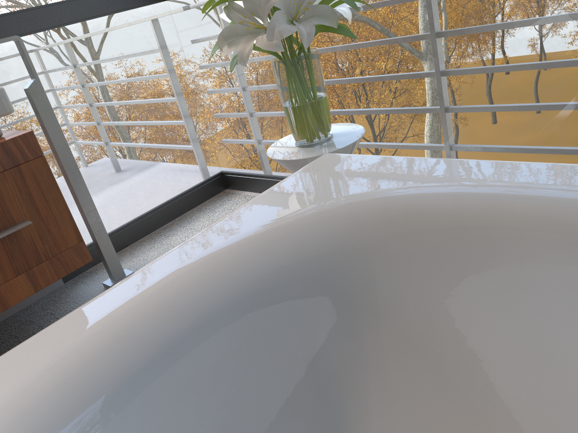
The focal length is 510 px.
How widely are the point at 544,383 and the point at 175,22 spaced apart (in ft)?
15.8

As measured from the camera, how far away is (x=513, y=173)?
96 cm

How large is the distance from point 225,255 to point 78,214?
6.54 metres

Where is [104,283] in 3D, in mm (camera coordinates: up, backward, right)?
(-271, -2074, -748)

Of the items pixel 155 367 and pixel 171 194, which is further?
pixel 171 194

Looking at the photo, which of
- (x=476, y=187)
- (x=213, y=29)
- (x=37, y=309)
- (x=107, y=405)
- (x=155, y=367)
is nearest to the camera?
(x=107, y=405)

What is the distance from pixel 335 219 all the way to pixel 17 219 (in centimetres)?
111

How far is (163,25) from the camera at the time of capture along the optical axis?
4.90 m

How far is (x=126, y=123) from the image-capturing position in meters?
7.73

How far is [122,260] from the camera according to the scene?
2287 millimetres

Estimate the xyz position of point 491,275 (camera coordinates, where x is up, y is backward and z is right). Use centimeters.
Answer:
(-10, -90, 36)

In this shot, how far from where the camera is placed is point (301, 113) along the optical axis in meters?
1.45

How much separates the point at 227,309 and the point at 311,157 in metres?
0.64

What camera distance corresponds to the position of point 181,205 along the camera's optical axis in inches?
102

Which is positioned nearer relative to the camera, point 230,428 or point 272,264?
point 230,428

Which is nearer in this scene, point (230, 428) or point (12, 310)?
point (230, 428)

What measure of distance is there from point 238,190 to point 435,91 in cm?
1198

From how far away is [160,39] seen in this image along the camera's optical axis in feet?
23.6

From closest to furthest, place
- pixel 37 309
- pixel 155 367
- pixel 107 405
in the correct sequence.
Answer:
pixel 107 405
pixel 155 367
pixel 37 309

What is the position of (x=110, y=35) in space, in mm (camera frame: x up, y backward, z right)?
(1606, -4499, -1577)

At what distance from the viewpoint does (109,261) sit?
2034mm

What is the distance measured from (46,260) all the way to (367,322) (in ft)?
3.85

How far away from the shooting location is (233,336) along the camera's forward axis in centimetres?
90
